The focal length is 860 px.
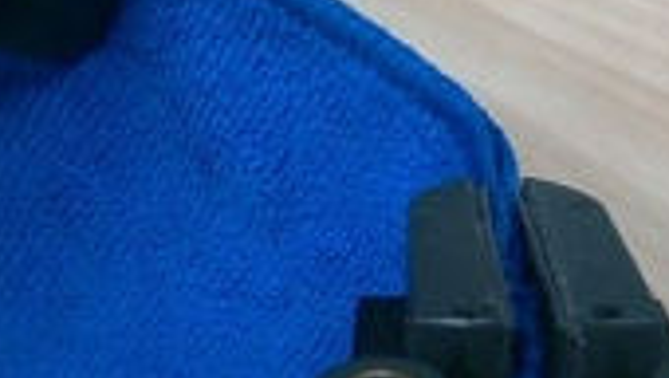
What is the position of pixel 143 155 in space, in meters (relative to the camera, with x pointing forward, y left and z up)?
(0.148, 0.031, 0.006)

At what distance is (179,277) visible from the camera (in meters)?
0.147

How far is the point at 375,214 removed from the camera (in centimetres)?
12.7

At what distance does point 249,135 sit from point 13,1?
0.130 ft

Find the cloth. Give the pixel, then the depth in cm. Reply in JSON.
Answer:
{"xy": [163, 316], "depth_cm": 14.5}

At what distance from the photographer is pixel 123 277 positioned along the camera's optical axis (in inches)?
5.77

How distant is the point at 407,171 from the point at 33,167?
6.6 cm

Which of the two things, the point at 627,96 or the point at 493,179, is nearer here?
the point at 493,179

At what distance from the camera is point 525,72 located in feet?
0.838

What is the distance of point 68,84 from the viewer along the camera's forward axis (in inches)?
5.79

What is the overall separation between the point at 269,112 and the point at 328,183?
0.052 ft

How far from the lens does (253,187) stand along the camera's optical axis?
14.4 centimetres

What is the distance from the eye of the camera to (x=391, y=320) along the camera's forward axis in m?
0.088

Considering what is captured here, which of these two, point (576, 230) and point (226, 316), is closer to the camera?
point (576, 230)

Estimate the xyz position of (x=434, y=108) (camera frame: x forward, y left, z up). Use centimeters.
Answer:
(11.9, -1.4, 1.1)

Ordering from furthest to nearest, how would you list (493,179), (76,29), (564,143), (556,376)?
1. (564,143)
2. (76,29)
3. (493,179)
4. (556,376)

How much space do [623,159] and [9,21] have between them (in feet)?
0.540

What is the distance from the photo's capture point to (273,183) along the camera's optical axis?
0.142 m
